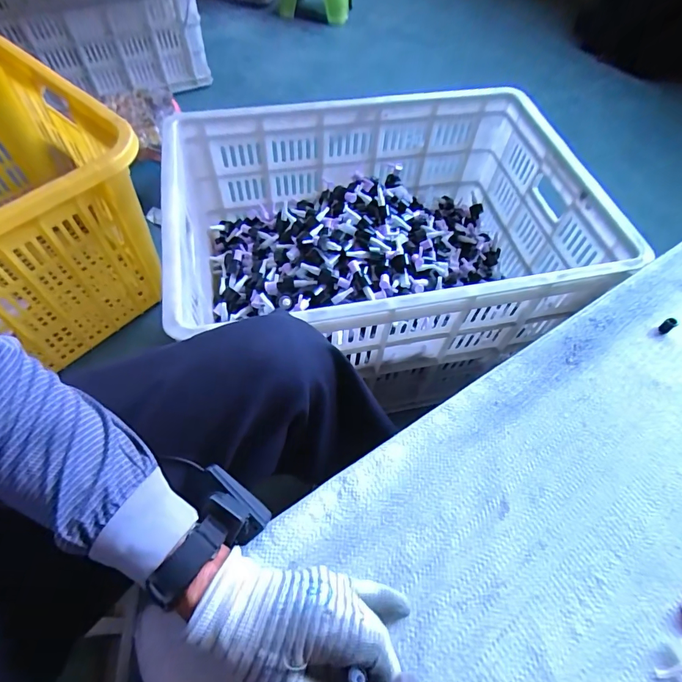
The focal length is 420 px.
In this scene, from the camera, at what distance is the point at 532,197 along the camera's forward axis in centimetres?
80.6

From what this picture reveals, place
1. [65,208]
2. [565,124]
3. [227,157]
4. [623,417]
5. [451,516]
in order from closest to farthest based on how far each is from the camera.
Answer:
[451,516] → [623,417] → [65,208] → [227,157] → [565,124]

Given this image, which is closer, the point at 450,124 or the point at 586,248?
the point at 586,248

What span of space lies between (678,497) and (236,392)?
0.434 metres

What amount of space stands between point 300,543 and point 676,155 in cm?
175.5

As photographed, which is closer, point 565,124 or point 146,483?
point 146,483

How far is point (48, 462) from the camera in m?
0.287

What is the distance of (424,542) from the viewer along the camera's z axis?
369 millimetres

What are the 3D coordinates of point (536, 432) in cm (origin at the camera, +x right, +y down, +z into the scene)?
(20.1, 9.5, 42.7)

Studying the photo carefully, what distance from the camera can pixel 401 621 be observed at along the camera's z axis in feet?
1.110

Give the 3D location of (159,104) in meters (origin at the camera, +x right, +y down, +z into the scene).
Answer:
(-0.440, -0.574, 1.009)

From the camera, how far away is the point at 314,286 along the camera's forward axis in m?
0.711

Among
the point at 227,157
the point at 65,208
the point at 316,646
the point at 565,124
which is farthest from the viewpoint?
the point at 565,124

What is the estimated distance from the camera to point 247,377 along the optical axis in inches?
15.35

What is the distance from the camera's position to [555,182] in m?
0.731

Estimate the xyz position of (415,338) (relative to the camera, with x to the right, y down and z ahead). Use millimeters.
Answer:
(115, -3, 643)

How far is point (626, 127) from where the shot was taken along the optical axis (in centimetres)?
140.6

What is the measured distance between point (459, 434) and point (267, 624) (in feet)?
0.801

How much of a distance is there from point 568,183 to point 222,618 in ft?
2.525

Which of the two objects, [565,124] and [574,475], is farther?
[565,124]

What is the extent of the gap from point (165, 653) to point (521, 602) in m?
0.288

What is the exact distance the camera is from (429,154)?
89.1 cm

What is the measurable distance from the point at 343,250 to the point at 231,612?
22.07 inches
